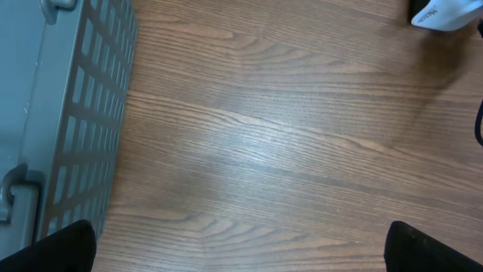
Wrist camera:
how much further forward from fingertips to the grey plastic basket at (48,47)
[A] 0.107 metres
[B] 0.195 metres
[A] 0.107 metres
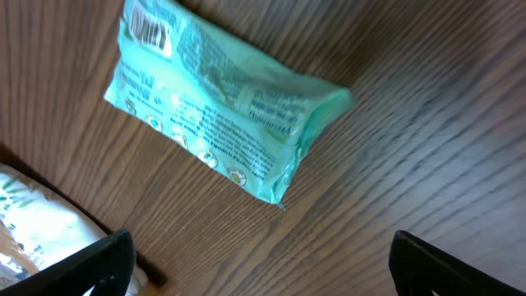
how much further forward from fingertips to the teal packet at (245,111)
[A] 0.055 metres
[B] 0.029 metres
[A] 0.055 metres
